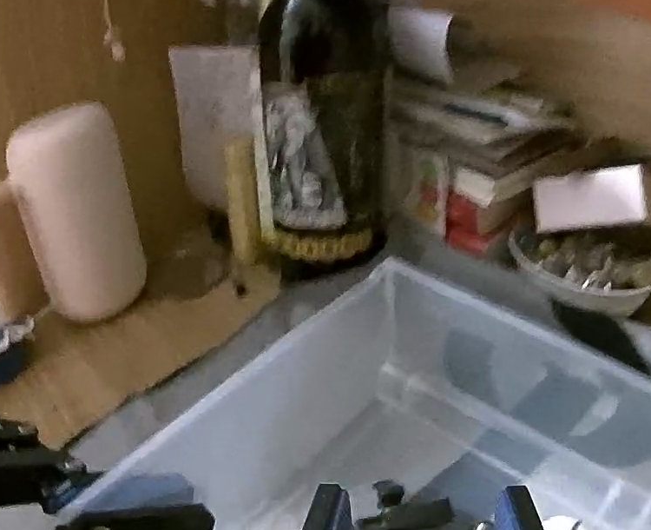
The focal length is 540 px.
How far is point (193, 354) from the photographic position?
0.349 metres

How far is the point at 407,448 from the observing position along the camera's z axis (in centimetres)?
25.1

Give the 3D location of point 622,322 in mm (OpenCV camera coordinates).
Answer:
(182, 30, 294)

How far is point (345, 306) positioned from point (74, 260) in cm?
22.9

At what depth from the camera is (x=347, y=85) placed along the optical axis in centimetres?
28.2

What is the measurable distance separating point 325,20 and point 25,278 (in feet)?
0.891

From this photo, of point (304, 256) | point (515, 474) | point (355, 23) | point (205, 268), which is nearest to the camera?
point (515, 474)

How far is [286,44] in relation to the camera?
11.10 inches

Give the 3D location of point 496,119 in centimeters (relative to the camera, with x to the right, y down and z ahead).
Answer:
(9.8, -9.0, 30.3)

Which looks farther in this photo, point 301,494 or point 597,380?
point 301,494

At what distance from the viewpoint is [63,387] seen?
333mm

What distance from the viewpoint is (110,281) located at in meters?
0.380

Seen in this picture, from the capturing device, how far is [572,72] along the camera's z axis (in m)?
0.348

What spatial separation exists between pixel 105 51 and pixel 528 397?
0.382 m

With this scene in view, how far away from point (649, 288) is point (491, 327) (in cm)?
14.6

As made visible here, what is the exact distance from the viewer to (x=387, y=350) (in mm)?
271

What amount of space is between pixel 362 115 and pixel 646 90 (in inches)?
7.80

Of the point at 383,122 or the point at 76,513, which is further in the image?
the point at 383,122

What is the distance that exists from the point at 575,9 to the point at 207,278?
34.5cm

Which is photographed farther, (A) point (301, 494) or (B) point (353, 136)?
(B) point (353, 136)

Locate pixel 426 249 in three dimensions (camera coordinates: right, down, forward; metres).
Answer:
(0.067, -0.011, 0.355)

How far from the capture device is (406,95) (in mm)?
337

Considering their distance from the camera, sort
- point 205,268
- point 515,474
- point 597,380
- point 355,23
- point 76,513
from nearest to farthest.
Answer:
point 76,513 → point 597,380 → point 515,474 → point 355,23 → point 205,268
